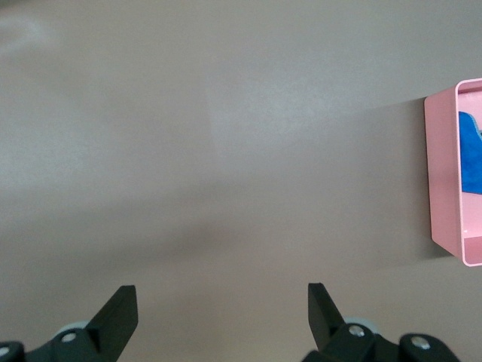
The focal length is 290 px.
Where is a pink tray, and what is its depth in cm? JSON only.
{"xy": [440, 173], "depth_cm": 54.5}
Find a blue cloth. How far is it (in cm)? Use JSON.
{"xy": [471, 154], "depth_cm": 55.6}
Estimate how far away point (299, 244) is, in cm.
61.4
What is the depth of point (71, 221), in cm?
61.8
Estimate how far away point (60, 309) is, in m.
0.643
